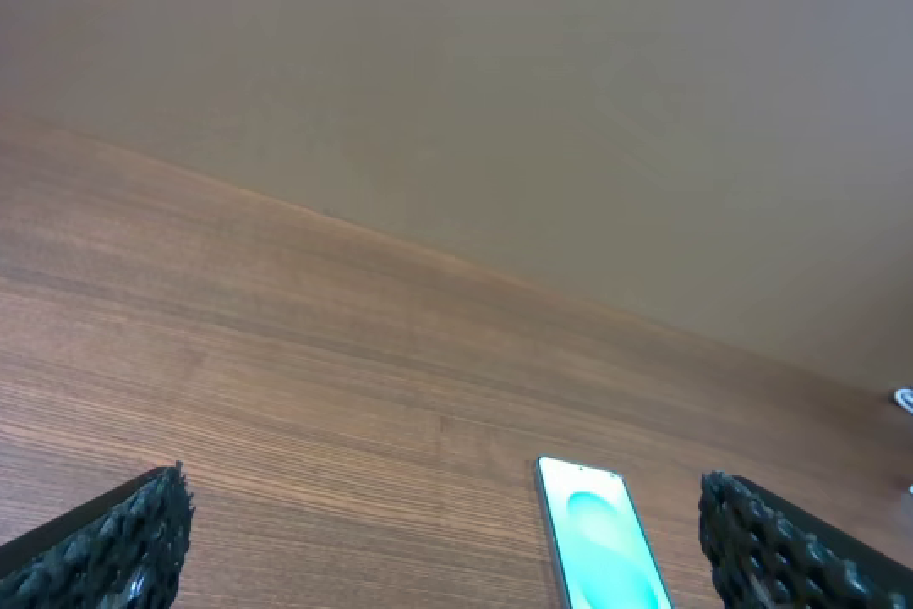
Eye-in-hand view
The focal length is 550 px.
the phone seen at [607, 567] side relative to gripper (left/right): right
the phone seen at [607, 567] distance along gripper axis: 15.2 centimeters
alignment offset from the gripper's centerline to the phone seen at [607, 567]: right by 9.1 centimeters, down by 21.0 centimeters
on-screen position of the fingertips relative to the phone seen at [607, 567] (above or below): above
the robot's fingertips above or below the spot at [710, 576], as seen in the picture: above
